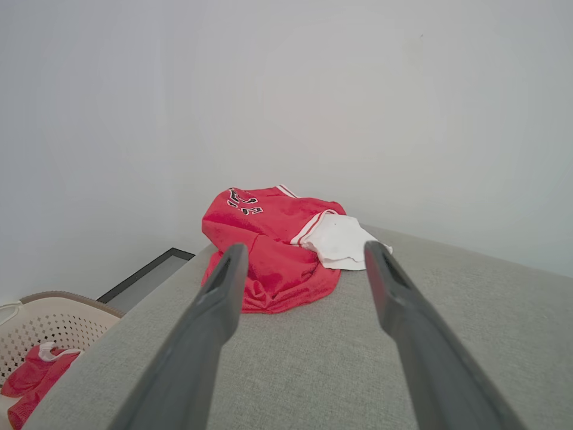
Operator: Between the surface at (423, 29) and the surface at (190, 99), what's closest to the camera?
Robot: the surface at (423, 29)
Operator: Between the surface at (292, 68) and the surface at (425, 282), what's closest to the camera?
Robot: the surface at (425, 282)
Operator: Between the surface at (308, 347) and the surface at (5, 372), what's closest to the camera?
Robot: the surface at (308, 347)
